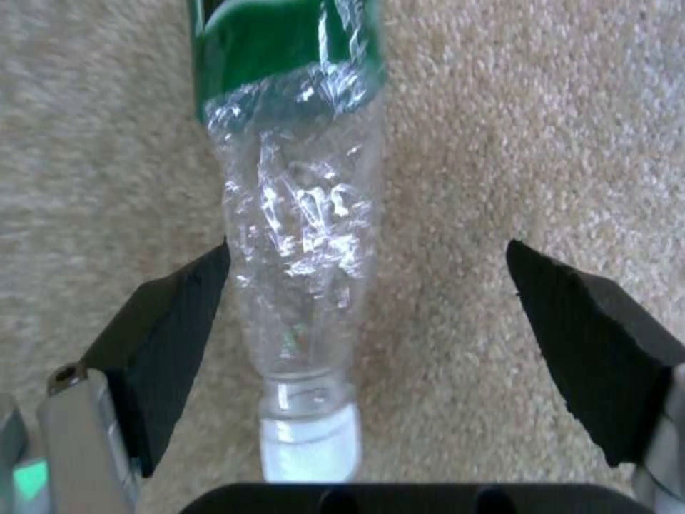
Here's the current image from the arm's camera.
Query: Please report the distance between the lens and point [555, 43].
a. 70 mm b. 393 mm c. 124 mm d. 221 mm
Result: c
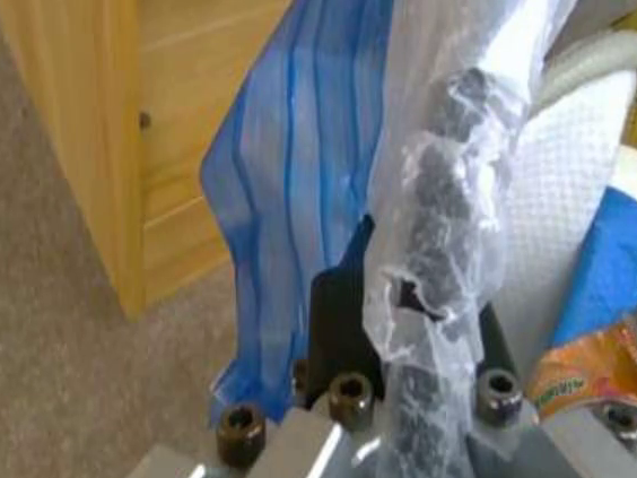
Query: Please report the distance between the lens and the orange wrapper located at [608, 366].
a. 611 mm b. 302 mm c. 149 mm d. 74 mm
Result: c
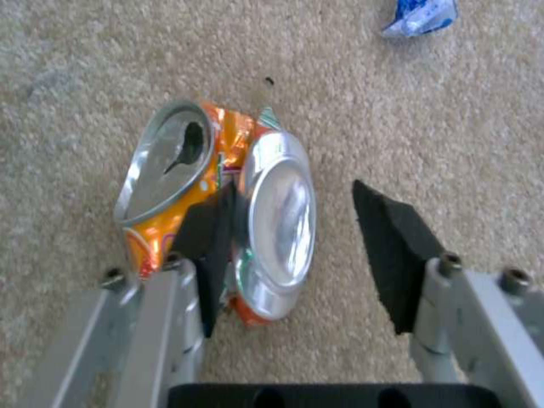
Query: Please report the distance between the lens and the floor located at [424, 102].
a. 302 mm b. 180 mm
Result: b
